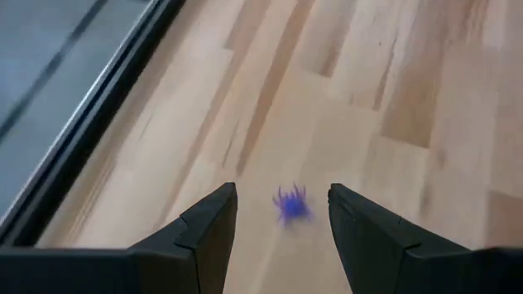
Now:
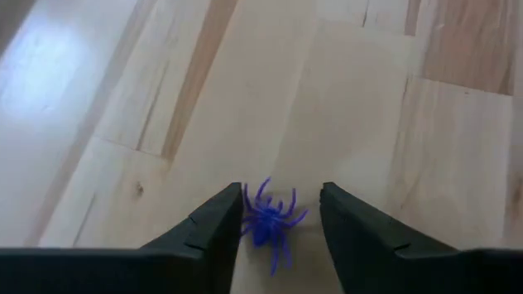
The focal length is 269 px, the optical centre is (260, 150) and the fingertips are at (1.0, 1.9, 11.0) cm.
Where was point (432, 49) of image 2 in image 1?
[387, 119]
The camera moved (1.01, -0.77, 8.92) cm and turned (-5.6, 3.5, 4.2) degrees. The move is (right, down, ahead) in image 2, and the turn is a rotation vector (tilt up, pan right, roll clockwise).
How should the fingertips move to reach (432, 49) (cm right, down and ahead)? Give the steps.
Match in image 1: (387, 119)
Lens distortion: small
Corrected for the turn = (387, 119) rotated by (5.6, -3.5, -4.2) degrees = (366, 85)
Shift in x = 366 − 432 = -66 px
Pixels from centre = 366 − 260 = 106 px
Depth = (focal length × move right − pixels from centre × move ahead) ÷ shift = (269 × 1.01 − 106 × 8.92) ÷ (-66) = (271.69 − 945.52) ÷ (-66) = -673.83 ÷ (-66) = 10.2 cm
Right of the camera = (x − centre x) × depth ÷ focal length = (432 − 260) × 10.2 ÷ 269 = 6.5 cm
Down from the camera = (y − centre y) × depth ÷ focal length = (49 − 150) × 10.2 ÷ 269 = -3.8 cm
From the fingertips = (right, down, depth) − fingertips = (6.5, -3.8, 10.2) − (1.0, 1.9, 11.0) = (5.5, -5.7, -0.8) cm
Between the fingers? no
